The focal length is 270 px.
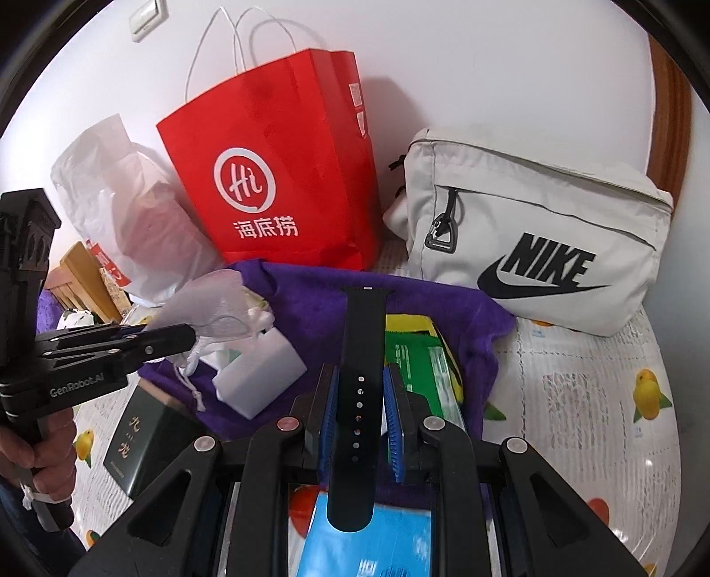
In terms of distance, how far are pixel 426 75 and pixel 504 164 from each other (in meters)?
0.167

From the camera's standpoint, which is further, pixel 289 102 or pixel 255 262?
pixel 255 262

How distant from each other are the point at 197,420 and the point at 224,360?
0.071 metres

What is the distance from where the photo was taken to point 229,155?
0.238m

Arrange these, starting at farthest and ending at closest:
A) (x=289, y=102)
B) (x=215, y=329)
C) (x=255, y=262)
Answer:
(x=255, y=262) > (x=289, y=102) > (x=215, y=329)

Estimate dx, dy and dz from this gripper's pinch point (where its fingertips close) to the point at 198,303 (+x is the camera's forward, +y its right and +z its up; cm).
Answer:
(2.8, -10.7, 3.6)

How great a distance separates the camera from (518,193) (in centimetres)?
20.3

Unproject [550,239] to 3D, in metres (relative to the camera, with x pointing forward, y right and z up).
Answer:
(0.199, 0.171, 0.057)

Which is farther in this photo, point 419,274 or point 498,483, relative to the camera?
point 419,274

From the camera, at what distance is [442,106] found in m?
0.271

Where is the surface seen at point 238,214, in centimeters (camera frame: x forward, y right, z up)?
(30.0, -15.0, 10.8)

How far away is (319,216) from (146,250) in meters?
0.261

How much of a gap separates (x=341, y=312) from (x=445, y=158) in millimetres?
200

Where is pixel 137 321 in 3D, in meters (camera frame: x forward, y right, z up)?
(0.383, -0.415, -0.036)

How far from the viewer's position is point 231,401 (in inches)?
8.20

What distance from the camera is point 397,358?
0.219m

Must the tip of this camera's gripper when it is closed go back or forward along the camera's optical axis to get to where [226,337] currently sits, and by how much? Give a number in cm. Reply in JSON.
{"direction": "forward", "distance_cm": 3.5}

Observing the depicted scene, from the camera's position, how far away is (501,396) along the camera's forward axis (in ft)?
0.704

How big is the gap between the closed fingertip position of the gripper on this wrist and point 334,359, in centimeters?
14.5

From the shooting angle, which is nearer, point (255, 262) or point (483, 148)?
point (483, 148)

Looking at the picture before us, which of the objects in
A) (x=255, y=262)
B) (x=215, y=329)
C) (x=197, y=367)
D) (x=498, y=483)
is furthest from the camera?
(x=255, y=262)

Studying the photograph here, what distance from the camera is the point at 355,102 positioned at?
240 millimetres

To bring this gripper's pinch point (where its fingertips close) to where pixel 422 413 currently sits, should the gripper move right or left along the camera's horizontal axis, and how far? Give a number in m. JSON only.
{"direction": "right", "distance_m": 0.020}

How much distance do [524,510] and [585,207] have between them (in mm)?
260

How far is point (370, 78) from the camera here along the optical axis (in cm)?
25.9

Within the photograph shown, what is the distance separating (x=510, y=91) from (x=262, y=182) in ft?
1.075

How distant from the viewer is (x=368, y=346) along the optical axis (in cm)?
13.4
